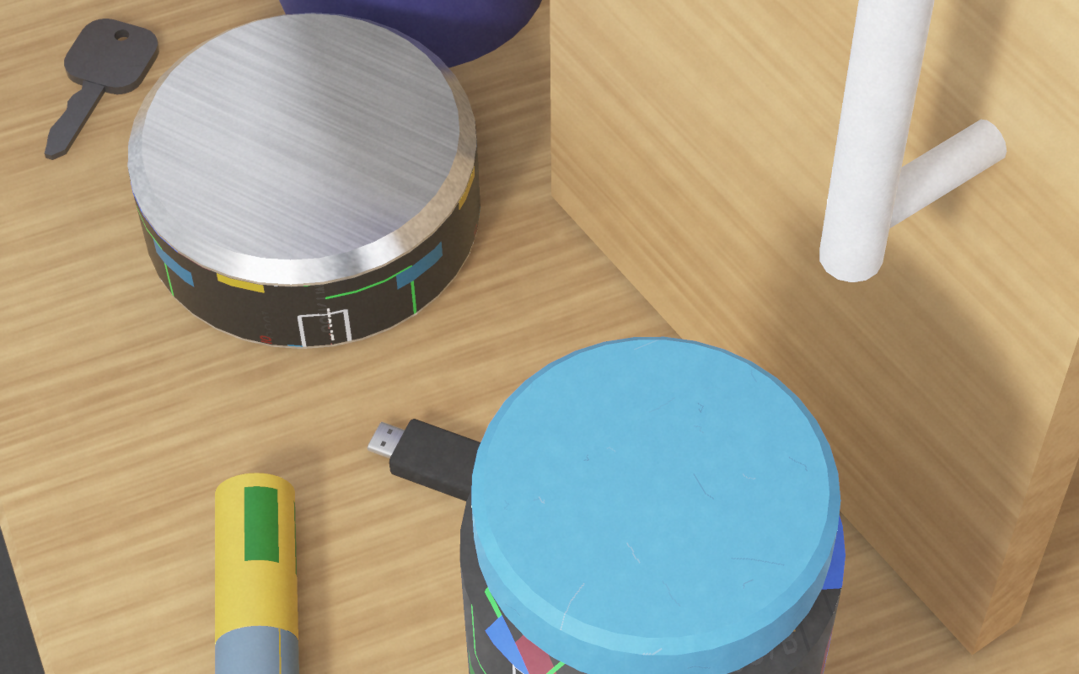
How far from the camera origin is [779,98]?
0.45m

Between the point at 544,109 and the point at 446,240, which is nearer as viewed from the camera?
the point at 446,240

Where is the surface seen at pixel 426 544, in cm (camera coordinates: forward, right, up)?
(52.1, -2.6, -4.8)

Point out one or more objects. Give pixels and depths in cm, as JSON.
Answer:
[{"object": "jar", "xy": [652, 520], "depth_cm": 36.1}, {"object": "battery", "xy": [255, 576], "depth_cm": 49.6}]

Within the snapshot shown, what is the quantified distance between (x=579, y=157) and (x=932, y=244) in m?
0.14

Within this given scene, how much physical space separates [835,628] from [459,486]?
92 mm

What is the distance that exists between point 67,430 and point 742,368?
0.721 feet

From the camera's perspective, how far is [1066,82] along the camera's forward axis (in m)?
0.36

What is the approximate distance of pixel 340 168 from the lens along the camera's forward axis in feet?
1.77

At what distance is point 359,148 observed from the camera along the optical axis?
1.781ft

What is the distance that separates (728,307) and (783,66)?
0.09 m

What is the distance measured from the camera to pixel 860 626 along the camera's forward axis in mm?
508

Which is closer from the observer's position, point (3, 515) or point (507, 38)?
point (3, 515)

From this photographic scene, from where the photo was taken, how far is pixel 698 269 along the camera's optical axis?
52.0 centimetres

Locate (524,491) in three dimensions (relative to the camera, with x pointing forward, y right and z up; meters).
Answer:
(0.364, -0.002, -0.025)

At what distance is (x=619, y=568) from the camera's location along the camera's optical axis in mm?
356

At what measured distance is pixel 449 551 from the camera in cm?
52.0

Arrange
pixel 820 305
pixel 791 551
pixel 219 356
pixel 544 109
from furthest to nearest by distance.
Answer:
pixel 544 109 → pixel 219 356 → pixel 820 305 → pixel 791 551
